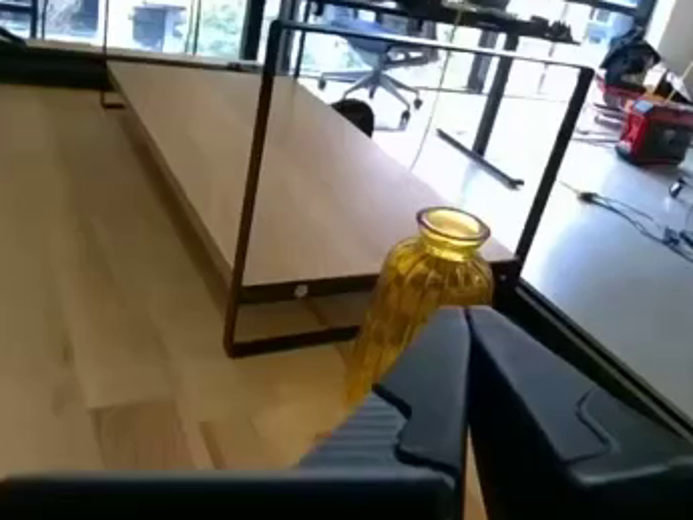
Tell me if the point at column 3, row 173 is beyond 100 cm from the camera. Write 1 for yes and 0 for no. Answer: 0
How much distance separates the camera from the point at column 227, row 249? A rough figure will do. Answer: 37 cm.
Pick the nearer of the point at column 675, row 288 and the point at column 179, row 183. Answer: The point at column 179, row 183.
